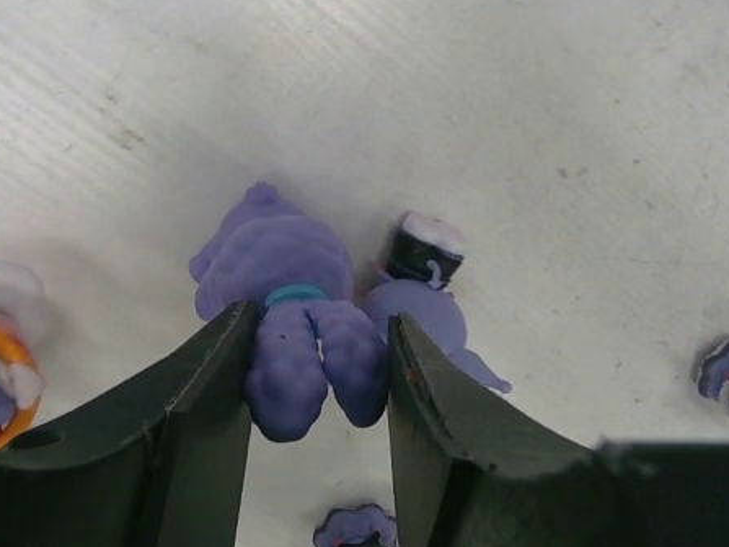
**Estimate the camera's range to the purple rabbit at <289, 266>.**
0.154 metres.

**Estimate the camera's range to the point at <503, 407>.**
0.091 metres.

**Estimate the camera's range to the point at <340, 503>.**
0.253 metres.

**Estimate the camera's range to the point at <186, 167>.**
0.194 metres.

